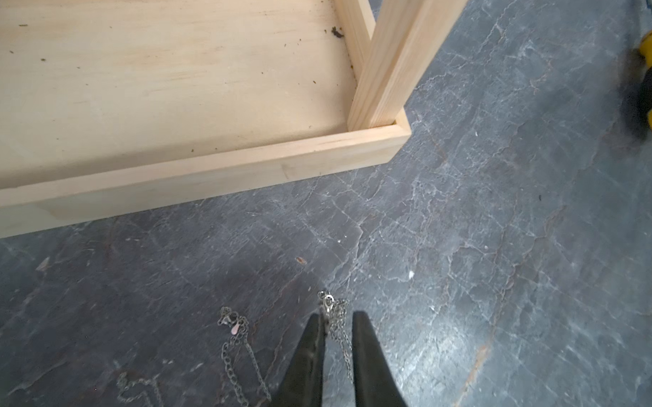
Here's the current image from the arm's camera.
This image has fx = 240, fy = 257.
> Estimate, in the real 3D scene, the distance from pixel <593, 13> to pixel <198, 390>.
Roughly 42.8 cm
> Depth estimate for pixel <59, 103>, please.
Roughly 14.5 cm
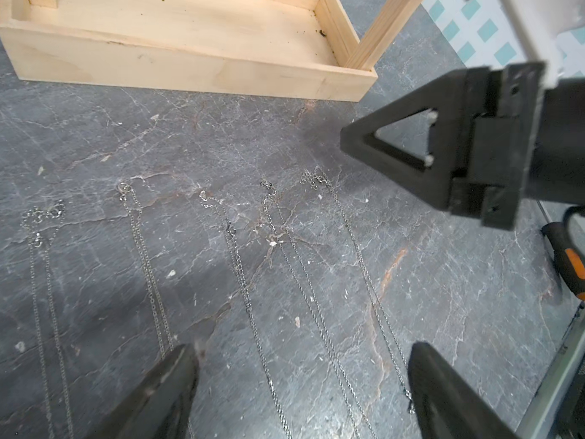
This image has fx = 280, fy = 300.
> Estimate, in the real 3D scene, the distance from pixel <335, 161> to pixel <85, 249>.
Roughly 21.0 cm
> Depth estimate for pixel <301, 358>, please.
Roughly 19.3 cm
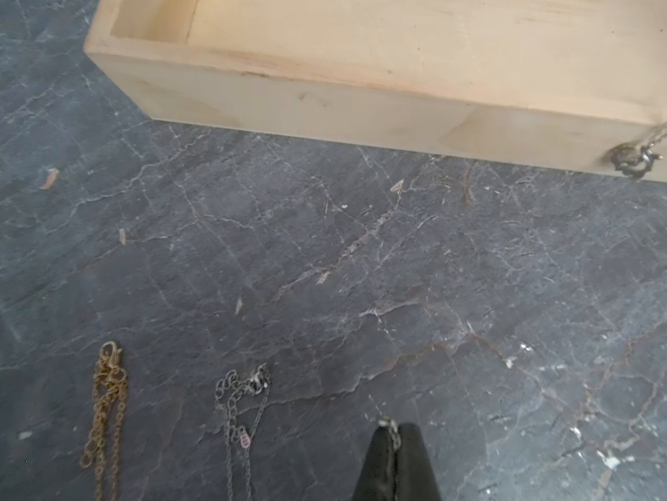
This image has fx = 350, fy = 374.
> Estimate, in the real 3D scene, the distance from pixel <597, 320> to pixel <576, 362>.
Roughly 1.8 cm
> Depth estimate for pixel <666, 290>, please.
Roughly 12.5 cm
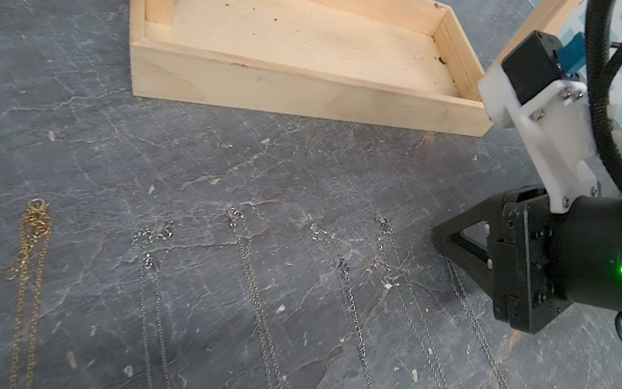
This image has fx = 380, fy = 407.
> Estimate, in the real 3D scene, the distance from pixel <313, 353> to pixel <237, 312>.
Roughly 4.6 cm
> Depth estimate for pixel <120, 372>, please.
Roughly 18.8 cm
